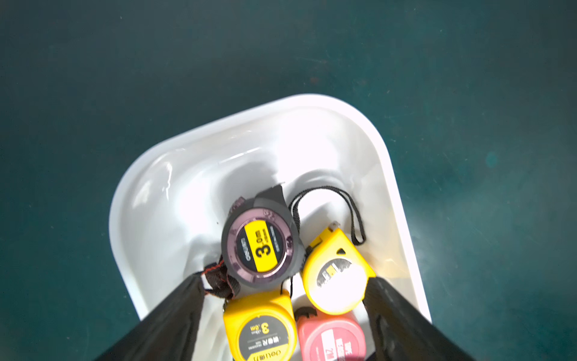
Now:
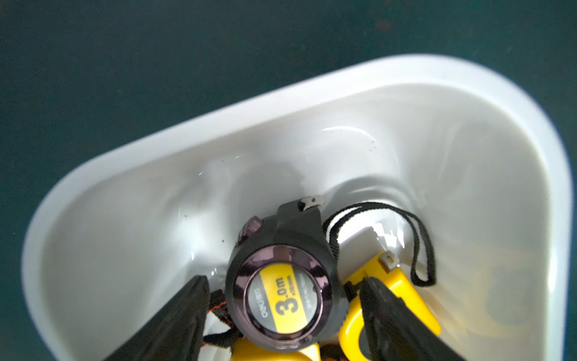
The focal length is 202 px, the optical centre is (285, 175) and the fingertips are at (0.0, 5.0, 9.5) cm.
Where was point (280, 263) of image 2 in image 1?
[257, 220]
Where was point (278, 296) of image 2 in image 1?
[257, 243]
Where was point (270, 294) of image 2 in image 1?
[251, 242]
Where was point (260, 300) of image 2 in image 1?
[245, 247]
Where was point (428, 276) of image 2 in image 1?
[362, 237]
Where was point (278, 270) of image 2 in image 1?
[256, 225]
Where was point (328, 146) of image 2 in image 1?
[289, 149]
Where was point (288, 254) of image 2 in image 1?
[263, 214]
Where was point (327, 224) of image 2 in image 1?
[291, 204]
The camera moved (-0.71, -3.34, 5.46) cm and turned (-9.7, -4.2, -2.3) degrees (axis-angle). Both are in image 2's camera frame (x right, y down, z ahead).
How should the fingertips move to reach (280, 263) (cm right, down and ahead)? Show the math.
Match in image 1: (257, 220)
Lens distortion: small
Without the rotation = (257, 220) rotated by (9.7, 4.2, 2.3) degrees = (271, 184)
Parallax in y = 184 − 263 = -79 px
Pixels from centre = 184 − 175 = 9 px
Depth = (focal length × move down − pixels from centre × move ahead) / parallax = (202 × (-3.34) − 9 × 5.46) / (-79) = (-674.68 − 49.14) / (-79) = -723.82 / (-79) = 9.2 cm
Right of the camera ≈ -0.2 cm
Down from the camera ≈ 3.7 cm
From the fingertips = (right, down, depth) − fingertips = (-0.2, 3.7, 9.2) − (0.0, 5.0, 9.5) = (-0.2, -1.3, -0.3) cm
Between the fingers? maybe
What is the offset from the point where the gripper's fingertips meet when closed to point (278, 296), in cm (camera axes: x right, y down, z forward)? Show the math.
Match in image 1: (257, 243)
Lens distortion: small
Without the rotation = (257, 243) rotated by (9.7, 4.2, 2.3) degrees = (271, 205)
Parallax in y = 205 − 296 = -91 px
Pixels from centre = 205 − 175 = 30 px
Depth = (focal length × move down − pixels from centre × move ahead) / parallax = (202 × (-3.34) − 30 × 5.46) / (-91) = (-674.68 − 163.8) / (-91) = -838.48 / (-91) = 9.2 cm
Right of the camera ≈ -0.3 cm
Down from the camera ≈ 5.1 cm
From the fingertips = (right, down, depth) − fingertips = (-0.3, 5.1, 9.2) − (0.0, 5.0, 9.5) = (-0.3, 0.1, -0.3) cm
Between the fingers? yes
